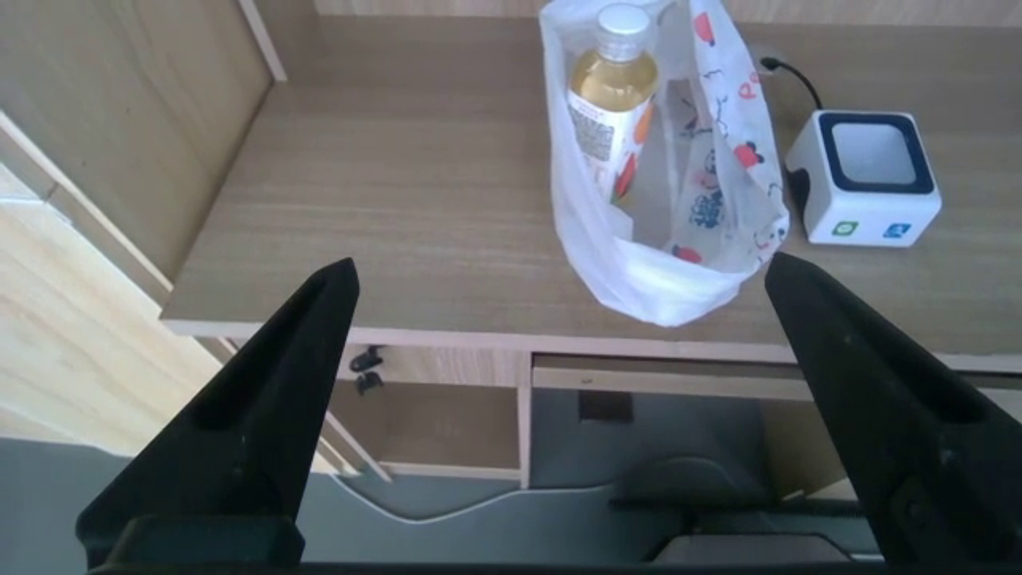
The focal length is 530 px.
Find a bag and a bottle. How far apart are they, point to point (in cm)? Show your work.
Bag: pixel (665, 269), depth: about 35.8 cm
Bottle: pixel (612, 87), depth: about 38.8 cm
Difference across the image: about 13.8 cm
Depth difference = 38.8 - 35.8 = 3.0 cm
Distance = sqrt(difference across the image^2 + depth difference^2) = sqrt(13.8^2 + 3.0^2) = 14.1 cm
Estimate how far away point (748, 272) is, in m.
0.372
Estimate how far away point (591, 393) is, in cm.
114.5
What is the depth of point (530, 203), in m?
0.509
